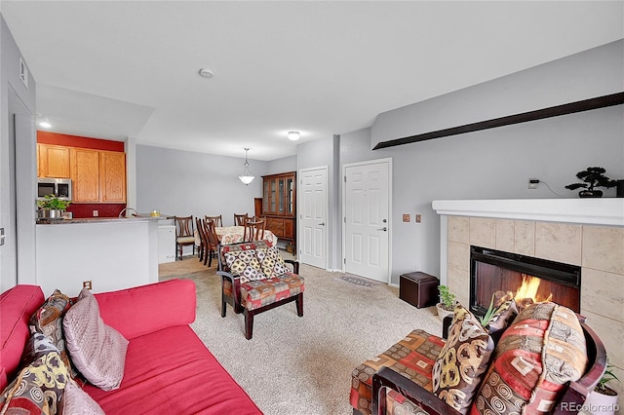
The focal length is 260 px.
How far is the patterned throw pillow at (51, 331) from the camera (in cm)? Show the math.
Edge pixels: (67, 295), (72, 376)
Physical span ≈ 35.9 cm
Span in pixels = √((72 − 67)² + (376 − 295)²) = 81 px
Depth = focal length × physical span / span in pixels = 260 × 35.9 / 81 = 115.2 cm
